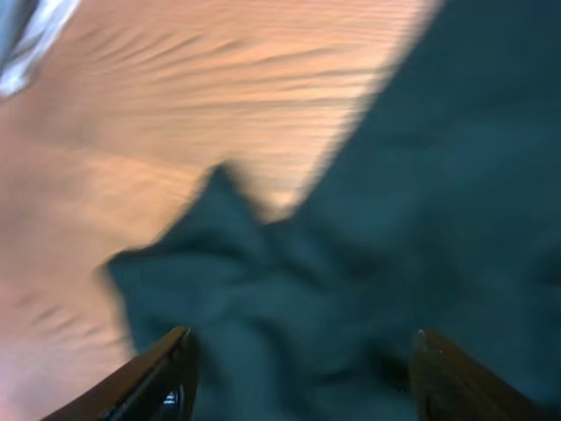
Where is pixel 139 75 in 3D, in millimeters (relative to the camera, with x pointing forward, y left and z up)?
(364, 132, 127)

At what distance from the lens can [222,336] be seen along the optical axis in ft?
1.03

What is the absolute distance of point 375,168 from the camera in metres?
0.27

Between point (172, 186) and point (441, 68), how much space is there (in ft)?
0.78

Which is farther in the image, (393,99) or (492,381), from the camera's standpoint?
(393,99)

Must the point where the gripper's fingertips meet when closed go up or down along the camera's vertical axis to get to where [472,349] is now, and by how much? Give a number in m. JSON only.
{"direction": "down", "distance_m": 0.057}

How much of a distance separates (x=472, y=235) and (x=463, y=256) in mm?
15

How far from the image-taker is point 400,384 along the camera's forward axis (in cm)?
25.8

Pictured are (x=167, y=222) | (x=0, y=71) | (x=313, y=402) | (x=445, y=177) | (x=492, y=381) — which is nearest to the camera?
(x=492, y=381)

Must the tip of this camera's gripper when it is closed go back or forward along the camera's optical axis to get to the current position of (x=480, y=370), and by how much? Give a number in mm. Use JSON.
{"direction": "back", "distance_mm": 28}

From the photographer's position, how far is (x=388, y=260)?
265 mm

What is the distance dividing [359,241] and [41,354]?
0.35 meters

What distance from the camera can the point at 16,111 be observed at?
0.43 metres

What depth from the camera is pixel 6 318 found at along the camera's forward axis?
1.386ft

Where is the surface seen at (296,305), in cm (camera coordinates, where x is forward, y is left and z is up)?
(29.0, -1.2, -7.3)

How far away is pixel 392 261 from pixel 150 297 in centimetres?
21.6

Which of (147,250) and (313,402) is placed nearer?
(313,402)

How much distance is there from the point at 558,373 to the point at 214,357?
24.6 cm

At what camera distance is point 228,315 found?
0.31 metres

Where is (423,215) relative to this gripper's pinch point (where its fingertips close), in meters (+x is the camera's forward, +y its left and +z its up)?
(0.163, -0.094, 0.031)

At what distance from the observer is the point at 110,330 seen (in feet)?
1.20

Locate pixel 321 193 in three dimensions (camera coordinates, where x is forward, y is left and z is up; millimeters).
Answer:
(288, -32, 13)

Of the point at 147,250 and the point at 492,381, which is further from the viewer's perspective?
the point at 147,250

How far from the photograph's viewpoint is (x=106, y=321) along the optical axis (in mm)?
368

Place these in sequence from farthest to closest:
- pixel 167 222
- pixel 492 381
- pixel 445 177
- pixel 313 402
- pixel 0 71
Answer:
1. pixel 0 71
2. pixel 167 222
3. pixel 313 402
4. pixel 445 177
5. pixel 492 381

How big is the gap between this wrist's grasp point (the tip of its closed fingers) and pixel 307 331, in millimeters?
200

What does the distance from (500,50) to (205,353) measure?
0.32 meters
